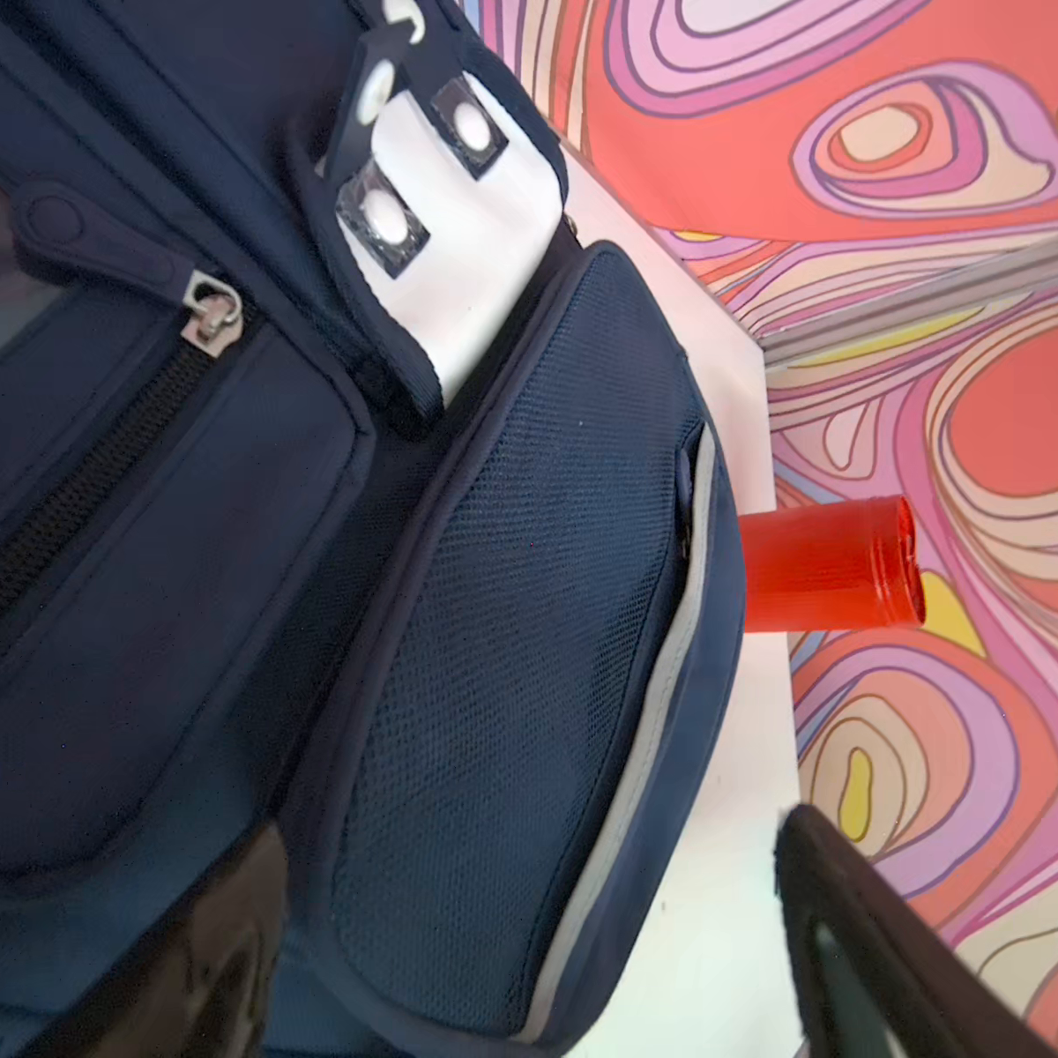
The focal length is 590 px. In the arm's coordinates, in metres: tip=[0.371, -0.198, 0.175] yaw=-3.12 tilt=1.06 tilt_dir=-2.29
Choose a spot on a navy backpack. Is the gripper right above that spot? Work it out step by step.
Navy backpack: pixel (202, 582)
Spot straight below the gripper: (508, 856)
Gap right in the picture ≈ -0.032 m
Gap up in the picture ≈ 0.043 m
Picture right, in the arm's axes = (cos(yaw), sin(yaw)) = (cos(-3.12), sin(-3.12)) = (-1.000, -0.022)
Picture up, in the arm's axes = (-sin(yaw), cos(yaw)) = (0.022, -1.000)
Move = gap right × picture right + gap up × picture up = -0.032 × (-1.000, -0.022) + 0.043 × (0.022, -1.000) = (0.033, -0.042) m
Goal = tip + move = (0.371, -0.198) + (0.033, -0.042) = (0.404, -0.240) m
Length of the move = √(0.033² + (-0.042)²) = 0.053 m
Lined up (within 0.02 m)? 0.053 ≥ 0.02, so no
